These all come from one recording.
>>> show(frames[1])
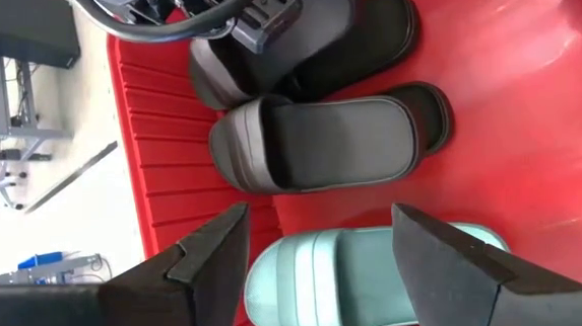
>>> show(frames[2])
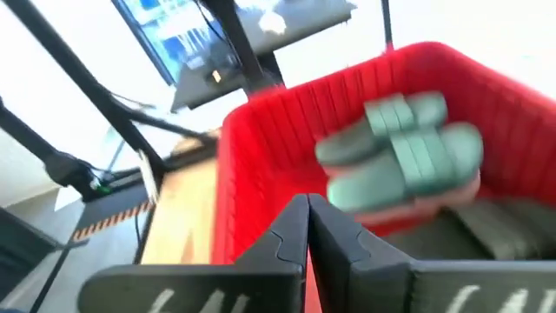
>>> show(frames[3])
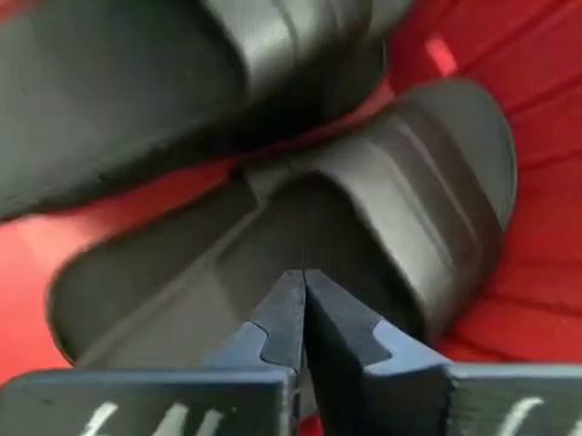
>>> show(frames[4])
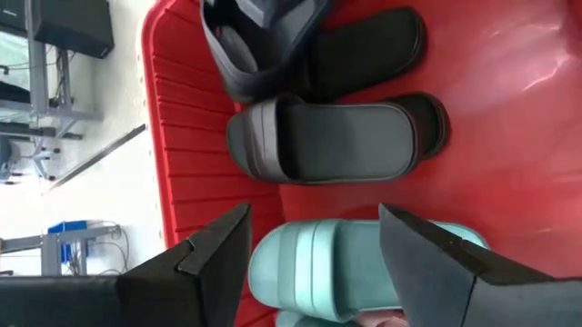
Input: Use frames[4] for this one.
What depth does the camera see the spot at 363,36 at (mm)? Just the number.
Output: 370
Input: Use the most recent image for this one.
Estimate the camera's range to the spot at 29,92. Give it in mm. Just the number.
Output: 2757
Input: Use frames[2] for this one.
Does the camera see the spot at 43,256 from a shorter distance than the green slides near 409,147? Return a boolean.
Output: false
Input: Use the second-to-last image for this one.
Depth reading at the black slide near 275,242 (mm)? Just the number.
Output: 174
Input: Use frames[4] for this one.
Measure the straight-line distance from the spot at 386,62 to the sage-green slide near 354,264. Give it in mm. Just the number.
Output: 237
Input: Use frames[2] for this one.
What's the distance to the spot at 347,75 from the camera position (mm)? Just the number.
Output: 558
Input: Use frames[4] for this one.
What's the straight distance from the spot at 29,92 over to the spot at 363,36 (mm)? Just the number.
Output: 3558
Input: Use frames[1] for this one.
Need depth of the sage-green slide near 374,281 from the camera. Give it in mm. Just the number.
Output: 299
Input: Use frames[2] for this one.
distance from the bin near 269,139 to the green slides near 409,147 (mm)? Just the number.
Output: 298
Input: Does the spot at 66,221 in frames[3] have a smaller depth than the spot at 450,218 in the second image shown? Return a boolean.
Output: true
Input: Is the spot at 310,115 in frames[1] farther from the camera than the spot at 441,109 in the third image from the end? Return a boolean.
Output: false
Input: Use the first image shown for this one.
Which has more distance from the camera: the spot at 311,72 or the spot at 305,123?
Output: spot at 311,72
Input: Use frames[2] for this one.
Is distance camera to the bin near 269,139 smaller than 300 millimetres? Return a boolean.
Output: false
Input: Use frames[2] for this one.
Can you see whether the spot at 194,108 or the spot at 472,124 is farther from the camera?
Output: spot at 194,108
